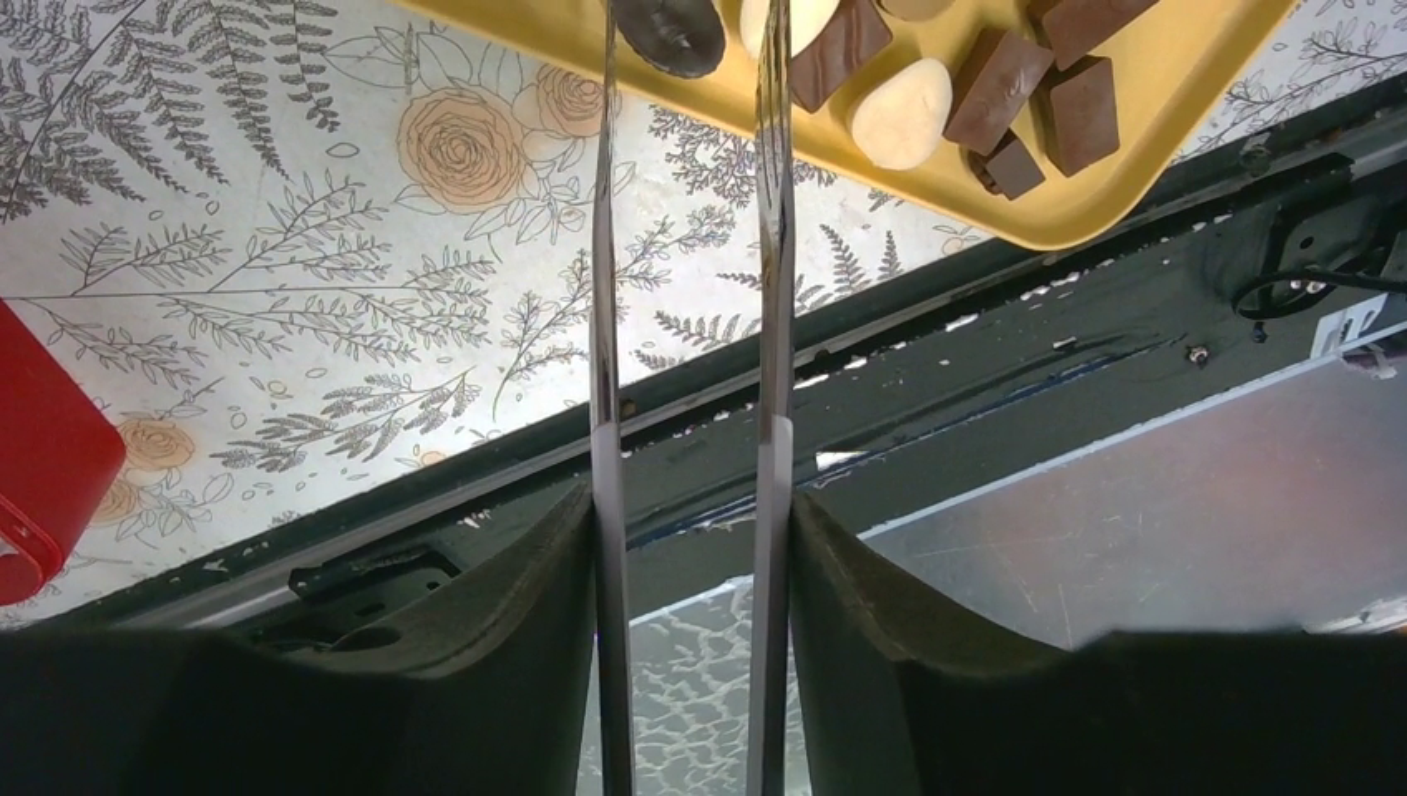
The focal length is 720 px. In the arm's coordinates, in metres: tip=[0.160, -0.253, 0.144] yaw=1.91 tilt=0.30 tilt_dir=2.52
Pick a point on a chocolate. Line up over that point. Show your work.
Chocolate: at (1009, 62)
Going straight down, the gripper lands at: (606, 214)
Offset right in the image ≈ 0.129 m
Offset up in the image ≈ 0.049 m
Image right, in the arm's axes = (cos(yaw), sin(yaw)) = (cos(1.91), sin(1.91)) = (-0.333, 0.943)
Image up, in the arm's axes = (-sin(yaw), cos(yaw)) = (-0.943, -0.333)
Move = offset right × image right + offset up × image up = 0.129 × (-0.333, 0.943) + 0.049 × (-0.943, -0.333) = (-0.089, 0.105) m
Target = tip + move = (0.160, -0.253) + (-0.089, 0.105) = (0.071, -0.148) m
Distance to move = √((-0.089)² + 0.105²) = 0.138 m
Lined up before moving (within 0.02 m)? 0.138 ≥ 0.02, so no
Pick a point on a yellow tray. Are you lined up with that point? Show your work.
Yellow tray: at (1185, 48)
Going straight down, the gripper lands at: (606, 214)
Offset right in the image ≈ 0.206 m
Offset up in the image ≈ 0.046 m
Image right, in the arm's axes = (cos(yaw), sin(yaw)) = (cos(1.91), sin(1.91)) = (-0.333, 0.943)
Image up, in the arm's axes = (-sin(yaw), cos(yaw)) = (-0.943, -0.333)
Move = offset right × image right + offset up × image up = 0.206 × (-0.333, 0.943) + 0.046 × (-0.943, -0.333) = (-0.112, 0.179) m
Target = tip + move = (0.160, -0.253) + (-0.112, 0.179) = (0.048, -0.074) m
Distance to move = √((-0.112)² + 0.179²) = 0.211 m
Lined up (within 0.02 m)? 0.211 ≥ 0.02, so no
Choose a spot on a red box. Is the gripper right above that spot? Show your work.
Red box: at (60, 446)
Going straight down, the gripper lands at: (606, 214)
Offset right in the image ≈ -0.195 m
Offset up in the image ≈ -0.056 m
Image right, in the arm's axes = (cos(yaw), sin(yaw)) = (cos(1.91), sin(1.91)) = (-0.333, 0.943)
Image up, in the arm's axes = (-sin(yaw), cos(yaw)) = (-0.943, -0.333)
Move = offset right × image right + offset up × image up = -0.195 × (-0.333, 0.943) + (-0.056) × (-0.943, -0.333) = (0.118, -0.165) m
Target = tip + move = (0.160, -0.253) + (0.118, -0.165) = (0.278, -0.418) m
Distance to move = √(0.118² + (-0.165)²) = 0.203 m
Lined up (within 0.02 m)? 0.203 ≥ 0.02, so no
